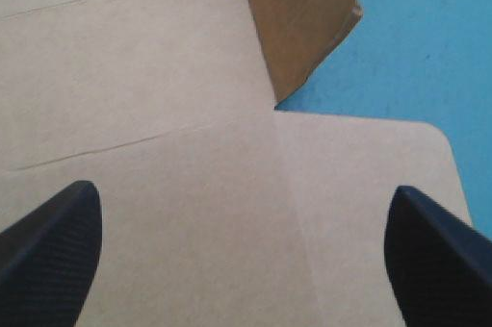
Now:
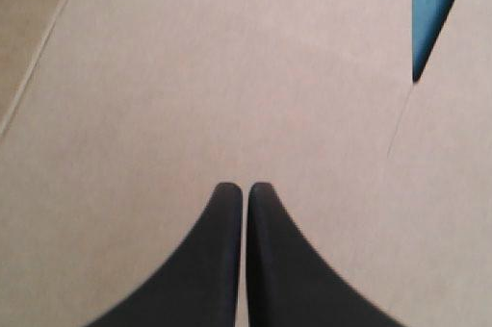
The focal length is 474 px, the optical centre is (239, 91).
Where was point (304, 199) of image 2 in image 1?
[55, 120]
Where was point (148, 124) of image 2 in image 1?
out of view
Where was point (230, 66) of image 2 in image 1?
out of view
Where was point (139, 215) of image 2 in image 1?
out of view
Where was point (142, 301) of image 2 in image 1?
on the gripper
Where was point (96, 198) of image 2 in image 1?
out of view
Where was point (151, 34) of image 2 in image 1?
out of view
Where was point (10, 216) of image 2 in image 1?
out of view
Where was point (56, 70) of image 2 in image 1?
out of view
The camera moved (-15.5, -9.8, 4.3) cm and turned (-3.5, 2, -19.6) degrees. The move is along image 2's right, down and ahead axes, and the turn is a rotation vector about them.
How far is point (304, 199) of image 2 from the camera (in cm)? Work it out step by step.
In image 1: (55, 120)
Lens distortion: small
Without the rotation = (55, 120) rotated by (3.5, -2, 19.6) degrees = (41, 25)
Parallax in x = 41 - 304 = -263 px
Pixels from centre = 41 - 239 = -198 px
Depth = (focal length * move right - pixels from centre * move ahead) / parallax = (474 * (-15.5) - (-198) * 4.3) / (-263) = (-7347 - (-851.4)) / (-263) = -6495.6 / (-263) = 24.7 cm
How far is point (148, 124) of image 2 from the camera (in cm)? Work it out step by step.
In image 1: out of view, so can't triangulate
Depth by eye: about 24.6 cm
